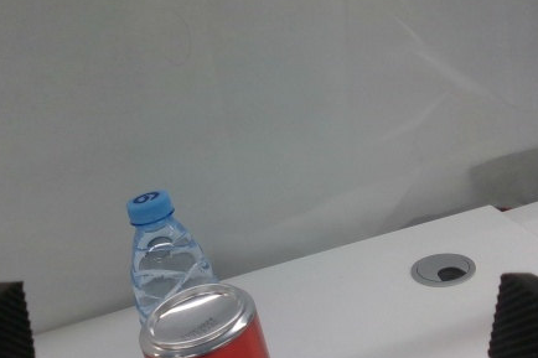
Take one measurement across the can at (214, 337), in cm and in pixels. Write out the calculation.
True size ≈ 6.7 cm
Edge pixels: (139, 337), (263, 337)
Size in pixels = 263 - 139 = 124 px
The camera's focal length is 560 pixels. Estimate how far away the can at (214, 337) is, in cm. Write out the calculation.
Depth = focal length × true size / size in pixels = 560 × 6.7 / 124 = 30.3 cm
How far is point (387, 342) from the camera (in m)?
0.442
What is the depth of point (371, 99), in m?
0.607
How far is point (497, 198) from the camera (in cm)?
67.4
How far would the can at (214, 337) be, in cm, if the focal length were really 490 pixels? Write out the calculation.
Depth = focal length × true size / size in pixels = 490 × 6.7 / 124 = 26.5 cm
